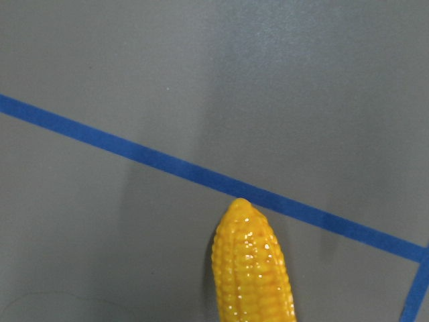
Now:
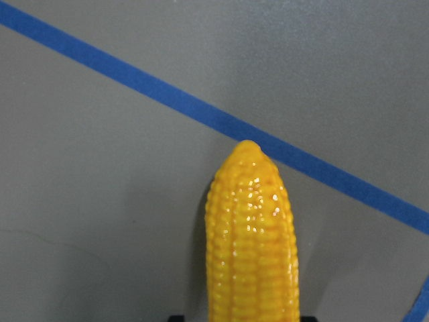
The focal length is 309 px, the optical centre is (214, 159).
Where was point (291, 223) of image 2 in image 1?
[282, 265]
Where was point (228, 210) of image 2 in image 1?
[230, 261]
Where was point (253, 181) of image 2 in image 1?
[248, 235]
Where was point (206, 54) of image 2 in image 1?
[198, 128]
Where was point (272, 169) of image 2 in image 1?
[262, 222]
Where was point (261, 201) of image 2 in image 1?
[256, 251]
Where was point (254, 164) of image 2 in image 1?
[247, 219]
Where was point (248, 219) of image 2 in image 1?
[247, 267]
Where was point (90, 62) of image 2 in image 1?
[102, 144]
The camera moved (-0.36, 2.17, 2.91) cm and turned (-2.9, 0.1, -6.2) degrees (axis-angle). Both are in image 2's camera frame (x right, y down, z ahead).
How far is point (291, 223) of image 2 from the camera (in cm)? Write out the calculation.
Same point in image 1: (282, 265)
Lens distortion: small
Without the rotation = (282, 265) rotated by (2.9, -0.1, 6.2) degrees = (270, 254)
Disparity in y = 254 - 223 = 31 px
Pixels from centre = 254 - 159 = 95 px
Depth = (focal length * move down - pixels from centre * move ahead) / disparity = (309 * 2.17 - 95 * 2.91) / 31 = (670.53 - 276.45) / 31 = 394.08 / 31 = 12.7 cm
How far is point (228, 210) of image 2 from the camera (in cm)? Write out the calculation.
Same point in image 1: (230, 261)
Lens distortion: small
Without the rotation = (230, 261) rotated by (2.9, -0.1, 6.2) degrees = (219, 245)
Disparity in y = 245 - 210 = 35 px
Pixels from centre = 245 - 159 = 86 px
Depth = (focal length * move down - pixels from centre * move ahead) / disparity = (309 * 2.17 - 86 * 2.91) / 35 = (670.53 - 250.26) / 35 = 420.27 / 35 = 12.0 cm
